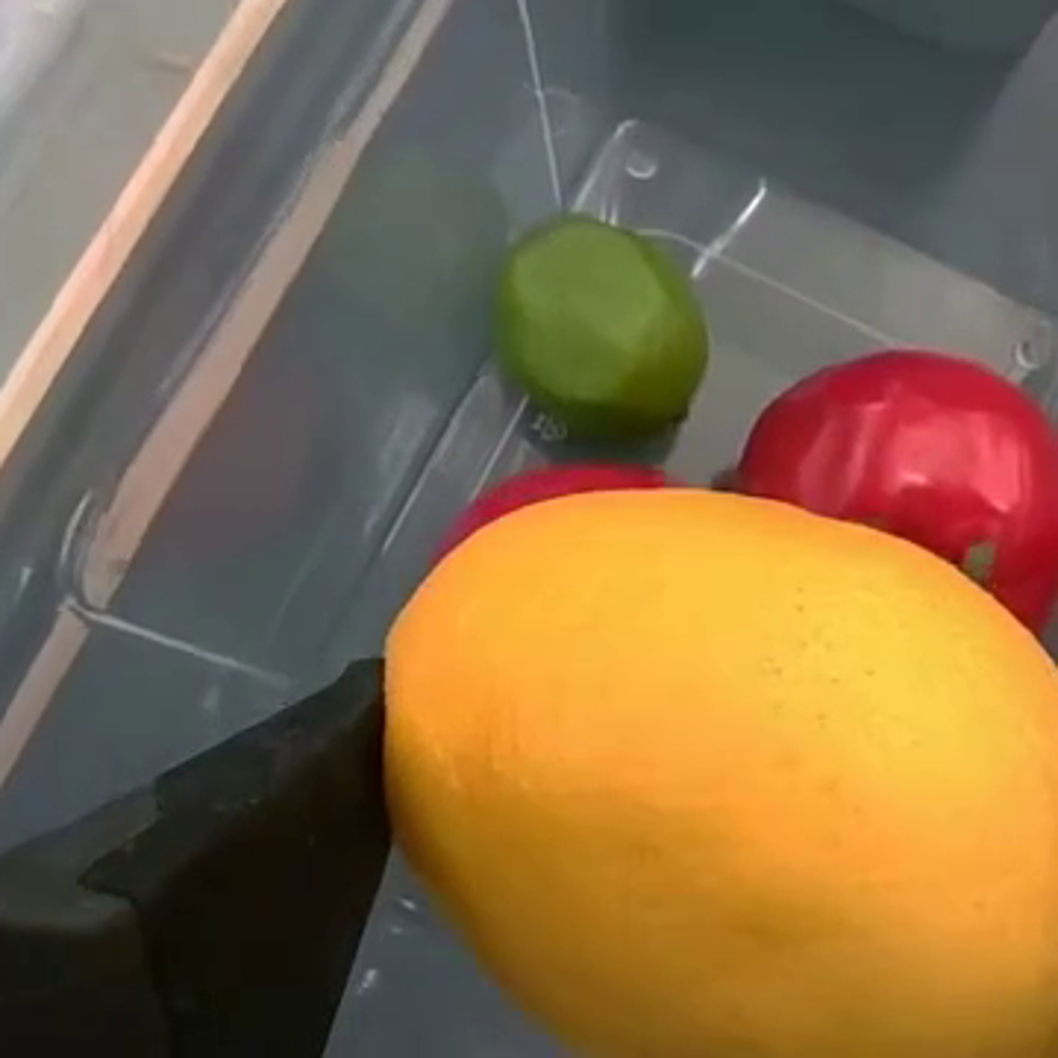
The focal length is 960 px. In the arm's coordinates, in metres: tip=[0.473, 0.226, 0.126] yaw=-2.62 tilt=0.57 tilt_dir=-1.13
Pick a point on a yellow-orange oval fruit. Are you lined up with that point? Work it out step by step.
Yellow-orange oval fruit: pixel (750, 765)
Where the gripper would land: (713, 703)
Gap right in the picture: about -0.002 m
Gap up in the picture: about -0.007 m
Picture right, in the arm's axes = (cos(yaw), sin(yaw)) = (cos(-2.62), sin(-2.62)) = (-0.867, -0.498)
Picture up, in the arm's axes = (-sin(yaw), cos(yaw)) = (0.498, -0.867)
Move = gap right * picture right + gap up * picture up = -0.002 * (-0.867, -0.498) + (-0.007) * (0.498, -0.867) = (-0.002, 0.007) m
New position = tip + move = (0.473, 0.226) + (-0.002, 0.007) = (0.471, 0.233) m
Length of the move = sqrt((-0.002)^2 + 0.007^2) = 0.007 m
Lined up (within 0.02 m)? 0.007 < 0.02, so yes
